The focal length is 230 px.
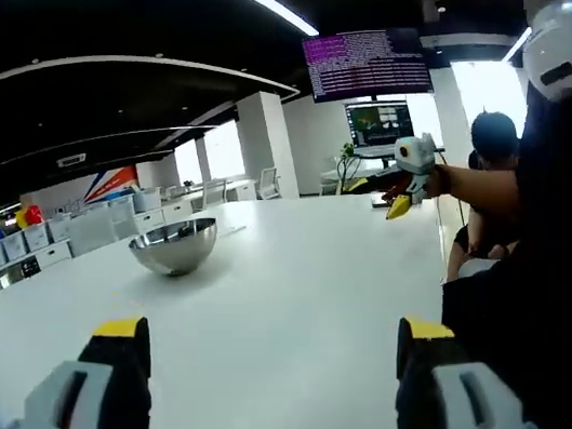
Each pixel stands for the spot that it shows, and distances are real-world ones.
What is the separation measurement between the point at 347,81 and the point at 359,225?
738mm

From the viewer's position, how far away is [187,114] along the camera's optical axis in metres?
4.633

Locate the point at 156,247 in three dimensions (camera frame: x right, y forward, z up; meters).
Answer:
(-0.227, 0.351, -0.059)

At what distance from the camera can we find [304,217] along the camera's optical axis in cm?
72.5

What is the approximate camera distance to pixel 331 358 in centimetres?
18.3

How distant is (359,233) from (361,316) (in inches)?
11.22

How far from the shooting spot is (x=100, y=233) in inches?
41.63

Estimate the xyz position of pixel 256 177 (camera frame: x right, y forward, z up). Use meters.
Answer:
(-0.624, 4.840, 0.790)

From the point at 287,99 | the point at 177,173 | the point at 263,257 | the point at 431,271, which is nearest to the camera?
the point at 431,271

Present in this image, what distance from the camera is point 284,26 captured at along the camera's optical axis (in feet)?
7.715

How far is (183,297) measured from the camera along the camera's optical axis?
13.29 inches

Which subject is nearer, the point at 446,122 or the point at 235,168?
the point at 446,122

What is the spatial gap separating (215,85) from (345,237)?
4.274m

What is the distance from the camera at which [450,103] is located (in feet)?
10.486

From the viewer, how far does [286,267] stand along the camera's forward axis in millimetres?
401

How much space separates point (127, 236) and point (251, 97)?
13.388 feet

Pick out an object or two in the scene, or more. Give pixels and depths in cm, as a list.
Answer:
- white bench (278, 306): 28.6 cm
- stainless steel bowl (173, 246): 36.2 cm

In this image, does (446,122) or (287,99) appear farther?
(287,99)
